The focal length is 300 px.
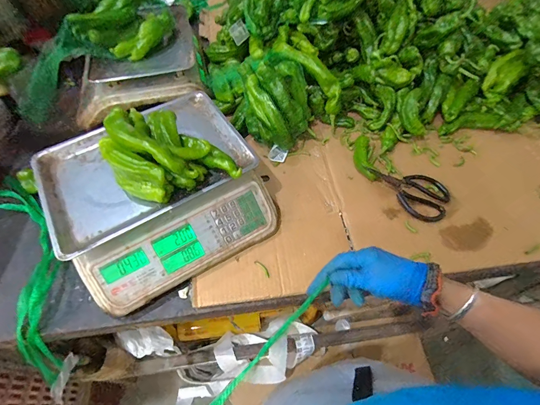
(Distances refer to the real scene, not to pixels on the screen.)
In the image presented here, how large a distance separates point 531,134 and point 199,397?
1300 mm

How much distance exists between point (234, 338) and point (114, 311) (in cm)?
77.6

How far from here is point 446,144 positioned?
0.693 metres

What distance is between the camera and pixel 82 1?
86.4 centimetres

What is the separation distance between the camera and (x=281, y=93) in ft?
2.015

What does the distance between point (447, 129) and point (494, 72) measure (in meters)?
0.165

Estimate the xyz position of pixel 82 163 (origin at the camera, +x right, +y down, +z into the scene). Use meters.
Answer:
(-0.334, -0.070, 0.540)

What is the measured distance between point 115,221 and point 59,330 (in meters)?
0.202

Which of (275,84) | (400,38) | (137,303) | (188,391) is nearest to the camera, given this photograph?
(137,303)

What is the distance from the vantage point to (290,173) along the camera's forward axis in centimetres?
66.1

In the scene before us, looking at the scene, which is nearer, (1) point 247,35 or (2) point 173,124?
(2) point 173,124

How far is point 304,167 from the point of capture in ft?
2.178

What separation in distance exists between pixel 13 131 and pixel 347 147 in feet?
2.668

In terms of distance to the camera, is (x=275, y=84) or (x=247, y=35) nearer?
(x=275, y=84)

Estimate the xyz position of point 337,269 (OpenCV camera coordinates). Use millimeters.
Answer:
(90, 89, 406)

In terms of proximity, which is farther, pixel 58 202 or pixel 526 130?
pixel 526 130

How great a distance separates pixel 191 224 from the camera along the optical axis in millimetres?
512

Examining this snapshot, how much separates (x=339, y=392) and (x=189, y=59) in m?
0.747

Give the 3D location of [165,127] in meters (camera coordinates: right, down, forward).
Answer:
(-0.171, -0.122, 0.496)

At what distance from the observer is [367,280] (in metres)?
0.392

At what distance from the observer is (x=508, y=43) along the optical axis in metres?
0.708

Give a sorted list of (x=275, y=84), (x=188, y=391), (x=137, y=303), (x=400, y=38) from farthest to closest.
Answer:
(x=188, y=391) > (x=400, y=38) > (x=275, y=84) > (x=137, y=303)

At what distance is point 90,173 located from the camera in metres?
0.517
